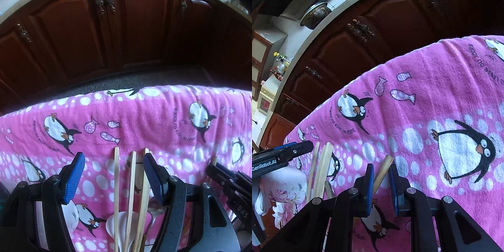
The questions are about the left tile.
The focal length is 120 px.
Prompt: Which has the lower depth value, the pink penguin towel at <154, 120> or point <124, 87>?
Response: the pink penguin towel at <154, 120>

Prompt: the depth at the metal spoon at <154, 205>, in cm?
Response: approx. 13.8 centimeters

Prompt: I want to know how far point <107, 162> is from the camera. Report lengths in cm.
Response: approx. 15.6 centimeters

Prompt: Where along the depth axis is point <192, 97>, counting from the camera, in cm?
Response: approx. 13.4 centimeters

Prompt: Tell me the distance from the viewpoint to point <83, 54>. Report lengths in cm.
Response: approx. 57.8 centimeters

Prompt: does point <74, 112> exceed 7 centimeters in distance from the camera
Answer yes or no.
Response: yes

